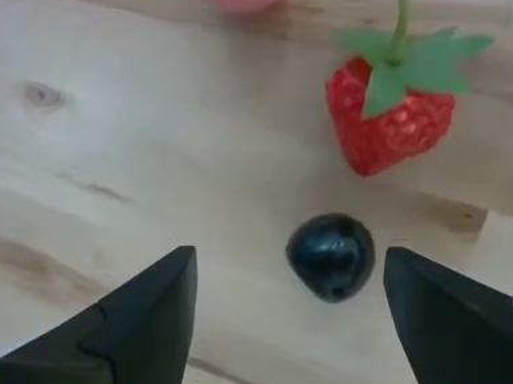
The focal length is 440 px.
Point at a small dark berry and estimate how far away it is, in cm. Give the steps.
Location: (331, 255)
Edges: (303, 224), (364, 285)
Apparent size = sqrt((364 - 303)^2 + (285 - 224)^2) = 86 px
Actual size: about 2.5 cm
Depth = focal length * actual size / apparent size = 440 * 2.5 / 86 = 12.8 cm
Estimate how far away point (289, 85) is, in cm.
13.6
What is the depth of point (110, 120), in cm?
15.5
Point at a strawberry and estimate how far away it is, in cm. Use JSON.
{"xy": [394, 106], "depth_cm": 10.0}
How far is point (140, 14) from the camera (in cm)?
14.5
